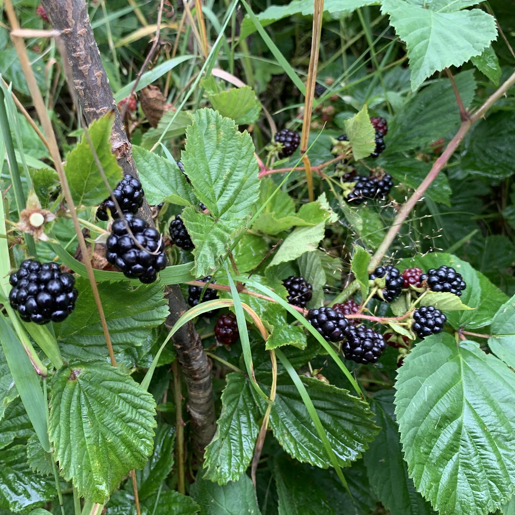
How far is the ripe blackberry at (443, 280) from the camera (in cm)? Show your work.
Endpoints: (426, 282), (465, 282)
Actual size ≈ 1.9 cm
Size in the image = 465 - 426 = 39 px
Focal length ≈ 600 px
Distance from the camera = focal length · actual size / size in the image = 600 · 1.9 / 39 = 29.2 cm
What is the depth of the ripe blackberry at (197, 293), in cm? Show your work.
Endpoints: (207, 276), (207, 317)
Actual size ≈ 2.0 cm
Size in the image = 317 - 276 = 41 px
Distance from the camera = focal length · actual size / size in the image = 600 · 2.0 / 41 = 29.3 cm
